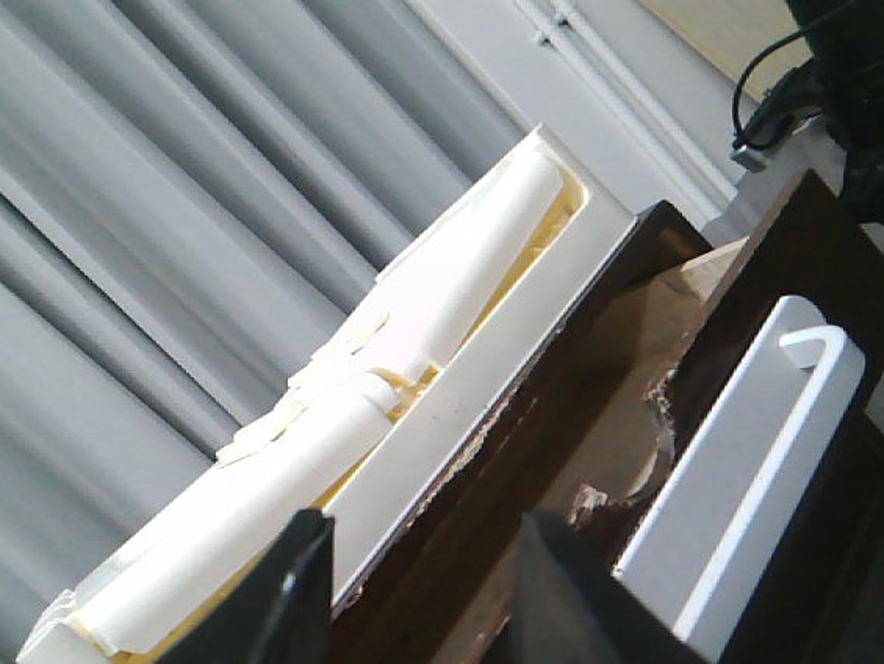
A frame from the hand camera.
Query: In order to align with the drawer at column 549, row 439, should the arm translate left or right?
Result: right
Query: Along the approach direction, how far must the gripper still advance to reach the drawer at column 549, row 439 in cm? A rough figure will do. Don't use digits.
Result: thirty-two centimetres
